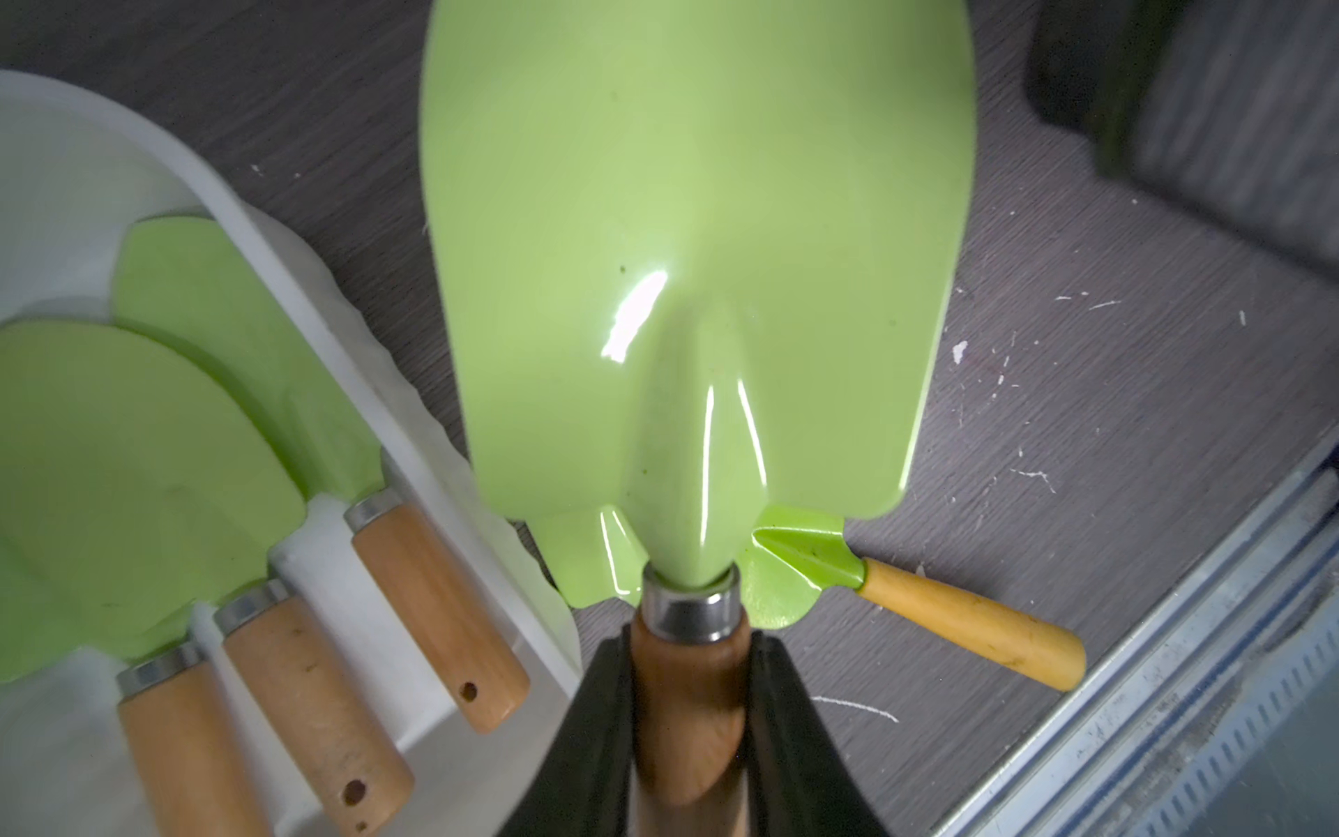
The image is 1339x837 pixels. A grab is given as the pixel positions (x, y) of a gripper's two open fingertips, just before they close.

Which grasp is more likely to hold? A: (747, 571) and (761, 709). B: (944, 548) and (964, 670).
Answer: B

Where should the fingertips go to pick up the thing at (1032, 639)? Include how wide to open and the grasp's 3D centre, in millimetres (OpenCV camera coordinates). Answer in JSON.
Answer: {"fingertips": [[898, 637], [931, 549]], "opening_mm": 43, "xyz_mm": [112, 85, 224]}

